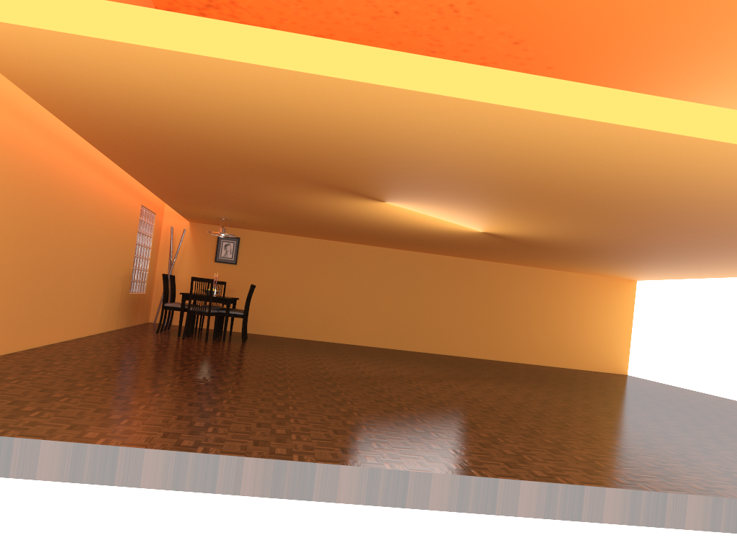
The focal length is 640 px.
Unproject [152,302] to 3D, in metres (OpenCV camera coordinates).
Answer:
(-3.52, 0.43, 10.44)

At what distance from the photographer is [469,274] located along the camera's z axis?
1118 cm

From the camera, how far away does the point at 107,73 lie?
321 centimetres

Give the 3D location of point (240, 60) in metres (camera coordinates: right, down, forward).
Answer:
(-0.56, -0.95, 2.81)

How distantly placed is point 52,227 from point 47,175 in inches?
19.6

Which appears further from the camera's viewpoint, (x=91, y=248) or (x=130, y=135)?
(x=91, y=248)

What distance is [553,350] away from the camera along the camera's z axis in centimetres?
1136

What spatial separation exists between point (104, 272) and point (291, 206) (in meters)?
2.33

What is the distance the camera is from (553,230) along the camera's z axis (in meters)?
6.71

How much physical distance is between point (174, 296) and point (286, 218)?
2222mm

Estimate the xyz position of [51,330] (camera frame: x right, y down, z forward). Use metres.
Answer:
(-2.94, 0.50, 5.91)

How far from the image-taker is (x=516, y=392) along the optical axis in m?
6.52

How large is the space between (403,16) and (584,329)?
21.4 ft

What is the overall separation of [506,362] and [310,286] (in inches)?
142

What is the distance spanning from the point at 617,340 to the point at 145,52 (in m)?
10.5

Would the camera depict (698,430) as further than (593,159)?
Yes

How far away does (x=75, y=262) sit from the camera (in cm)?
636

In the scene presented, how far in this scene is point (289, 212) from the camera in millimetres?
7812

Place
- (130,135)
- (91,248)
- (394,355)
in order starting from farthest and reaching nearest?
1. (394,355)
2. (91,248)
3. (130,135)

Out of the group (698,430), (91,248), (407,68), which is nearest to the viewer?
(407,68)

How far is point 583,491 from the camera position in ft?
9.77

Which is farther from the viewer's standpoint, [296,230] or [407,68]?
[296,230]

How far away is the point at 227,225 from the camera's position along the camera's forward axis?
10.3 metres
